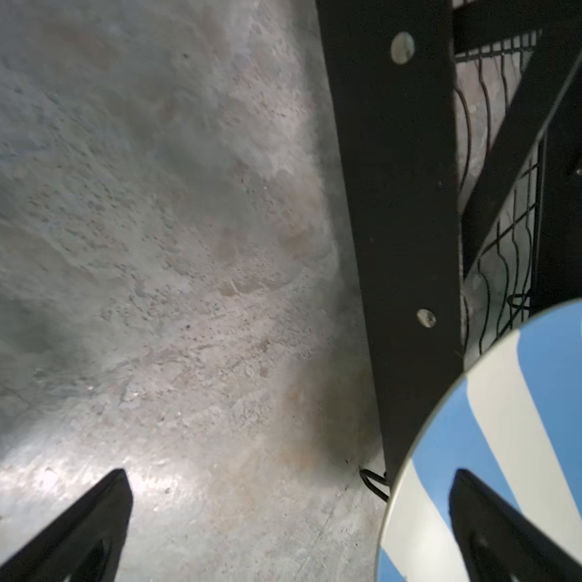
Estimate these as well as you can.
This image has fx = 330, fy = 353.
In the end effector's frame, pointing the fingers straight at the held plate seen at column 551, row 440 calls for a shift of 12.5 centimeters to the right and 4.4 centimeters down.
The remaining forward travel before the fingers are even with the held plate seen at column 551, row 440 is 4.9 centimeters.
